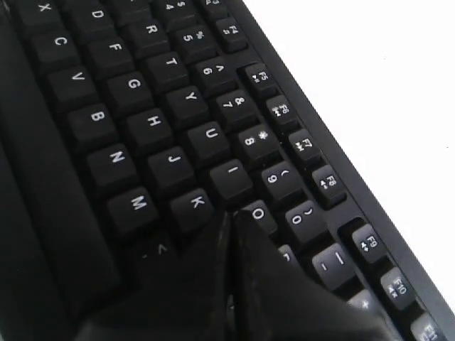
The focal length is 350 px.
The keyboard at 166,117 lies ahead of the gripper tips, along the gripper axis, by 4cm.
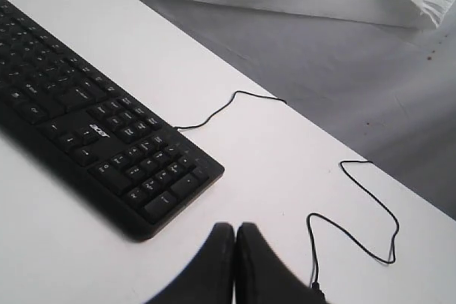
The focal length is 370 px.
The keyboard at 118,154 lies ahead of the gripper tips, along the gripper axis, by 23cm.
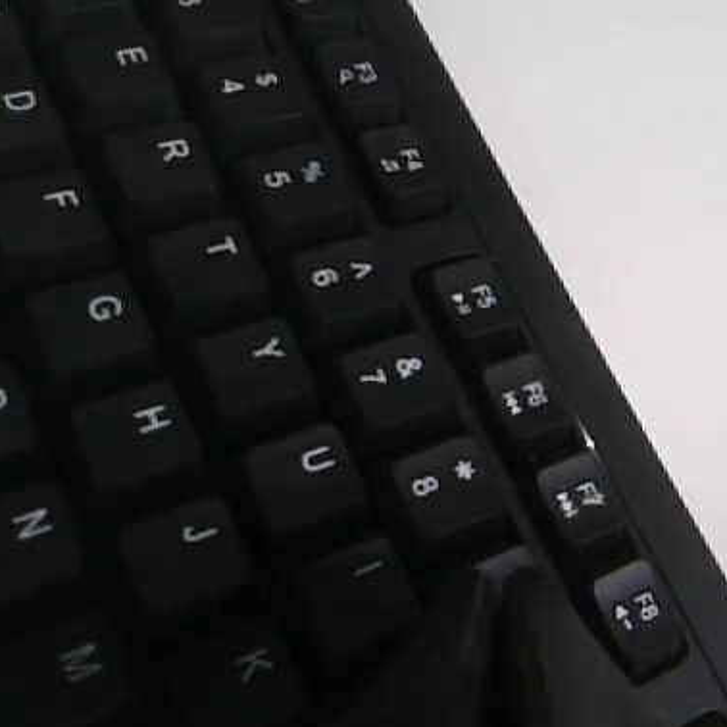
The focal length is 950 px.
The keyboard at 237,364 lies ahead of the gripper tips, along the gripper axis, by 3cm.
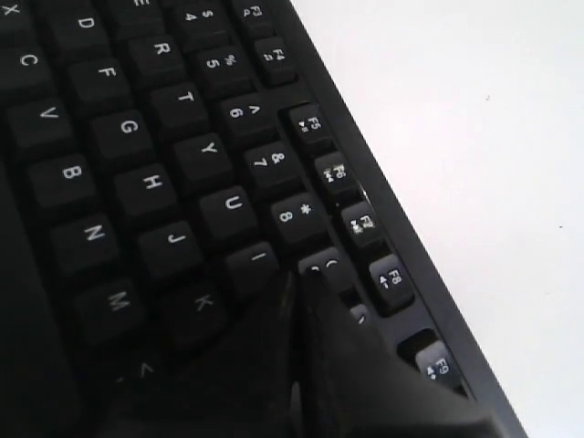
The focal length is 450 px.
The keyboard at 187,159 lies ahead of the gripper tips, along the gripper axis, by 3cm.
